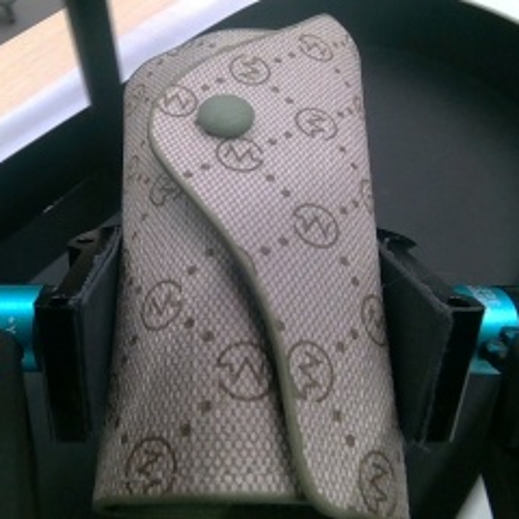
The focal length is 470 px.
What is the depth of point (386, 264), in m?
0.090
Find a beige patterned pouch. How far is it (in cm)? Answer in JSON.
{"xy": [245, 293], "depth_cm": 8.2}
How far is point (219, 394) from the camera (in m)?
0.076
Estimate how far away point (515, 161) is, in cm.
18.4
